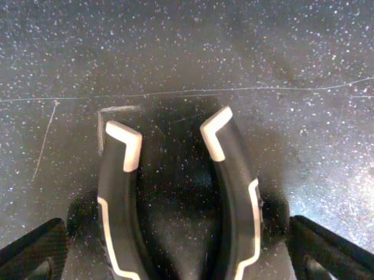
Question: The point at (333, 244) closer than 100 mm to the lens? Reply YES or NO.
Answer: YES.

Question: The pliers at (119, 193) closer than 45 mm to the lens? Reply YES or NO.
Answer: NO.

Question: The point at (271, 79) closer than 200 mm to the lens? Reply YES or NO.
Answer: YES.

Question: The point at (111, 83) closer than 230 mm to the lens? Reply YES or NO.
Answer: YES.

